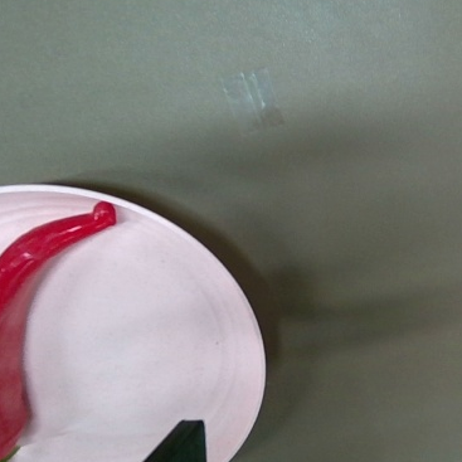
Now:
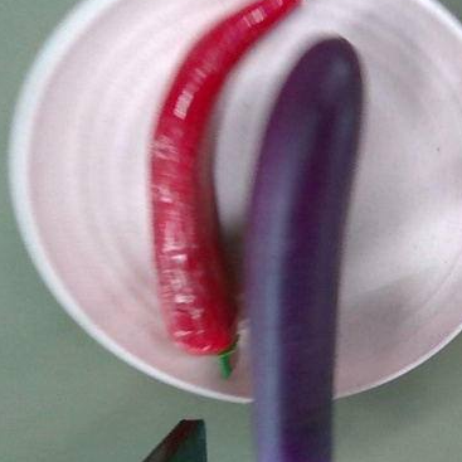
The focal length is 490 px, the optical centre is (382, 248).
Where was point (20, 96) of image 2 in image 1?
out of view
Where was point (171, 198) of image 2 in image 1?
out of view
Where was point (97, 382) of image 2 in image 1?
out of view
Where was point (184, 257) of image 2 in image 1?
out of view
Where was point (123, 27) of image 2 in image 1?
out of view
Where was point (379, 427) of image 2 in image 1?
out of view
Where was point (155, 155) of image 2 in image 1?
out of view
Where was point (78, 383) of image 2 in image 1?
out of view
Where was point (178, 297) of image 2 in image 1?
out of view
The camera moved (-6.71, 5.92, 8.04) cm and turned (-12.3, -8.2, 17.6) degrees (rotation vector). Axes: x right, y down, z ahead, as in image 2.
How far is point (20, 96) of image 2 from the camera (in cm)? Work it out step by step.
In image 1: out of view, so can't triangulate
Depth by eye ~ 18.9 cm
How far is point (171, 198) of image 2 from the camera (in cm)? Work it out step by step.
In image 1: out of view, so can't triangulate
Depth by eye ~ 19.0 cm
